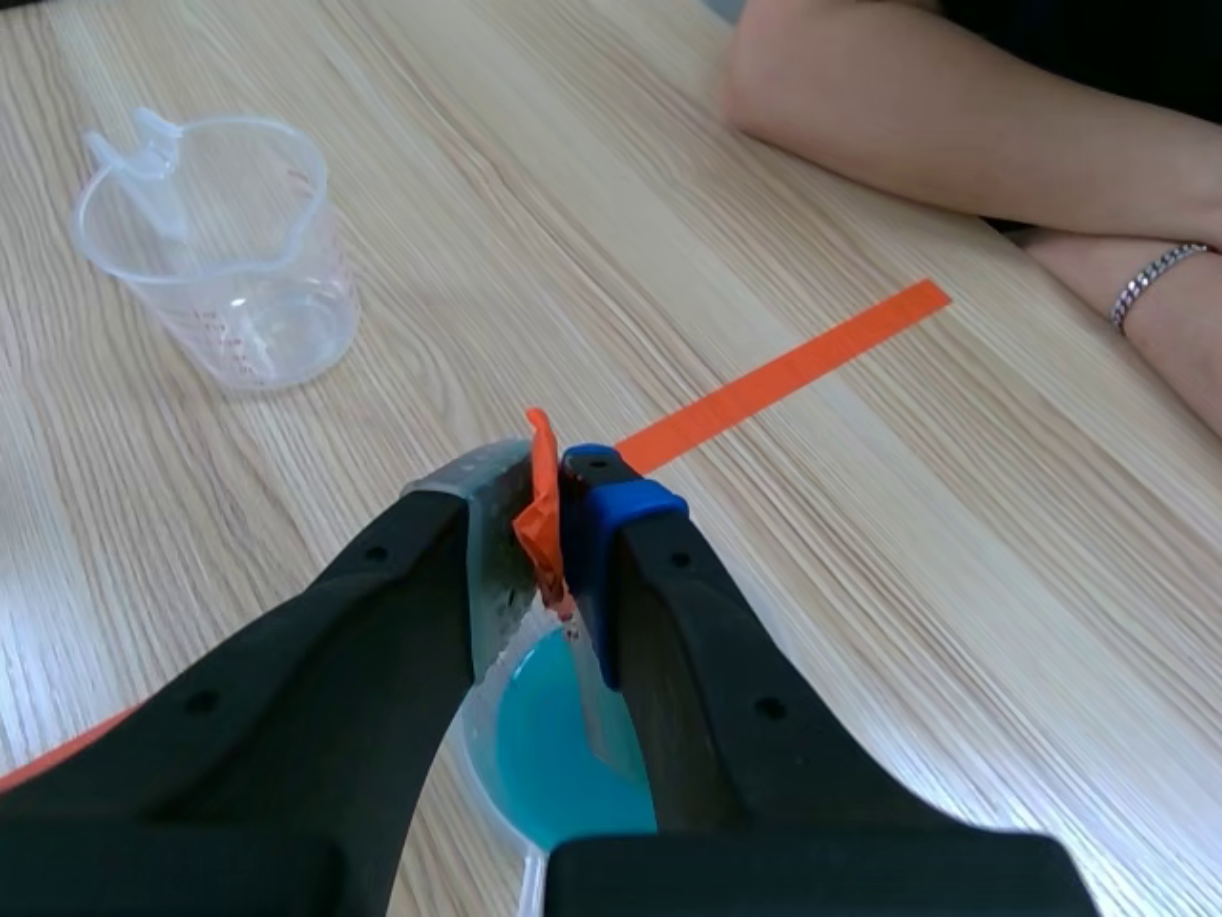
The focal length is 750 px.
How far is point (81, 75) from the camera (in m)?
0.460
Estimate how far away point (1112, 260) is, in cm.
37.7
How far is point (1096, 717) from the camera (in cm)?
28.0
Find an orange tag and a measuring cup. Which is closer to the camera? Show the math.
Orange tag: at (537, 530), depth ≈ 11.1 cm
Measuring cup: at (214, 220), depth ≈ 33.3 cm
Compare the depths: 11.1 < 33.3
Closer: orange tag
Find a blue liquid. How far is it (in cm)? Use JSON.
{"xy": [562, 793], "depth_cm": 24.2}
